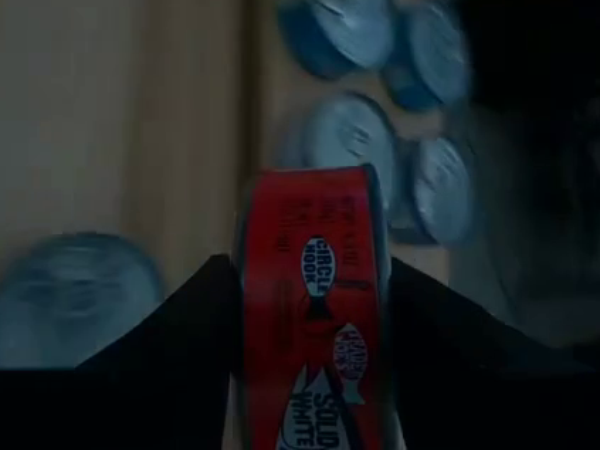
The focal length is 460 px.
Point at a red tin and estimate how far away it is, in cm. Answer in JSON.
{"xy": [312, 322], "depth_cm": 8.4}
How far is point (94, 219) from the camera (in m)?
0.252
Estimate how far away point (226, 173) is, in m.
0.310
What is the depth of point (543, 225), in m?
2.518
